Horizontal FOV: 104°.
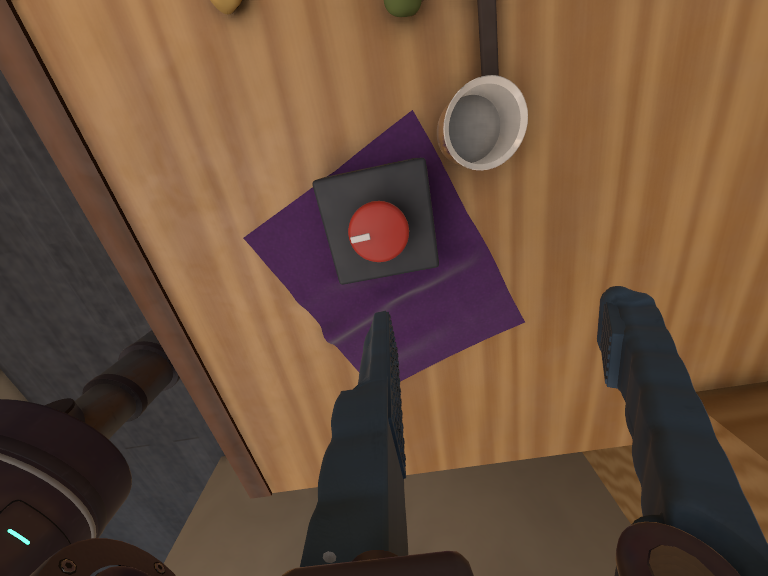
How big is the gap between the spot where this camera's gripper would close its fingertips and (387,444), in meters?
0.103

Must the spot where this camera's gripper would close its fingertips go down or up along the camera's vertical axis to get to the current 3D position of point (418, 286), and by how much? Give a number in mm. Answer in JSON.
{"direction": "up", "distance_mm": 32}

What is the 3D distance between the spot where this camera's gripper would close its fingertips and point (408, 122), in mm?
230

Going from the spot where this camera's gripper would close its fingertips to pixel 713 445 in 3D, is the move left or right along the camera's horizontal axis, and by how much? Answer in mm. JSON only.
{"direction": "right", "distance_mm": 83}

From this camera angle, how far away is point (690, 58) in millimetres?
292

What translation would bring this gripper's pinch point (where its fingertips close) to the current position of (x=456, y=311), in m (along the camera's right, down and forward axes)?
(0.089, 0.001, 0.198)

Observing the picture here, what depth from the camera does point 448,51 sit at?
28.9 centimetres

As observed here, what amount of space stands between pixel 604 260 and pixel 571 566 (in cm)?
116.4

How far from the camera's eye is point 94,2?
27.4cm

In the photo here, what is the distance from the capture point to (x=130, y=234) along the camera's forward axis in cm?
35.3

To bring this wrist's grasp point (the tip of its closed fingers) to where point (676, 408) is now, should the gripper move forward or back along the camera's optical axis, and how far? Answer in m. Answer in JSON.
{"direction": "back", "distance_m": 0.108}

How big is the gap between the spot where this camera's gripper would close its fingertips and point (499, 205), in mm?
229

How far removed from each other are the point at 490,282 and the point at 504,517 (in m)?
1.197

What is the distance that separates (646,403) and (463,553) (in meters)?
1.330

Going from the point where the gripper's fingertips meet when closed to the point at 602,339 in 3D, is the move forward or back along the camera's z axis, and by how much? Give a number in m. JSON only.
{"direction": "back", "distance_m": 0.038}

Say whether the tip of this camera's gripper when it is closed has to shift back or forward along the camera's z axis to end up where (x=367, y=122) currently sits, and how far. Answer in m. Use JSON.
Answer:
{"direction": "forward", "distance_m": 0.111}

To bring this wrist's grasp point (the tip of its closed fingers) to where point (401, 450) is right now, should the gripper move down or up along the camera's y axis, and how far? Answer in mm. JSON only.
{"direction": "down", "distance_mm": 35}

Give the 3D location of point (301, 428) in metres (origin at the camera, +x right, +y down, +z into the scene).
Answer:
(-0.133, 0.226, 0.484)

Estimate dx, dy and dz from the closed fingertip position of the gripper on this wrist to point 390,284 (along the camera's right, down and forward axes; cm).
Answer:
(0.1, -3.5, 17.8)

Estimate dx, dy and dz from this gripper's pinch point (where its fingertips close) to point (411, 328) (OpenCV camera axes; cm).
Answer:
(3.0, 2.5, 20.7)
